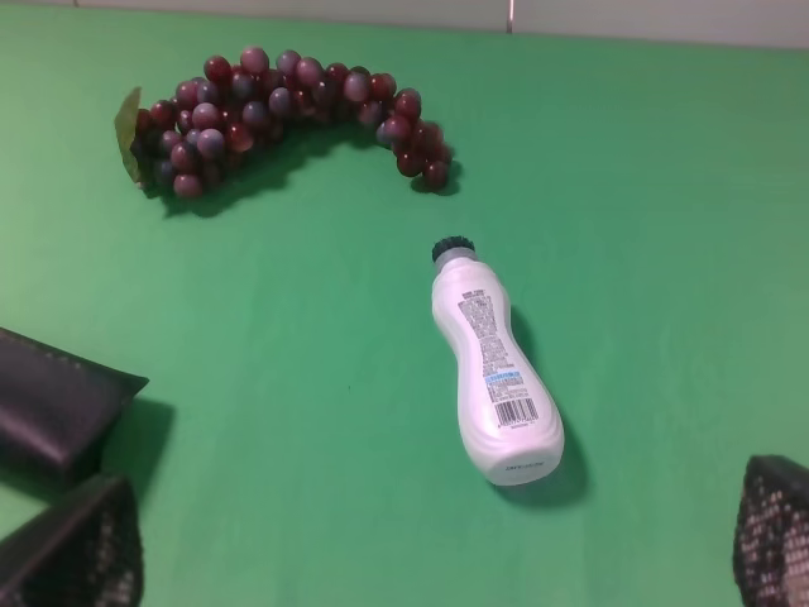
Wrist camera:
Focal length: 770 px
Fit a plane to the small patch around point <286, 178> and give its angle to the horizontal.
about 0°
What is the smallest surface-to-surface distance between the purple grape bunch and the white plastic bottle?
about 0.07 metres
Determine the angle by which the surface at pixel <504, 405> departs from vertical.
about 86°
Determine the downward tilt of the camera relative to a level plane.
about 50°
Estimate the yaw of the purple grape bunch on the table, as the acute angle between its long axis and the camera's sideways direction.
about 2°
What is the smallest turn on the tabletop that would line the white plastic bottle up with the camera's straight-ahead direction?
about 11°
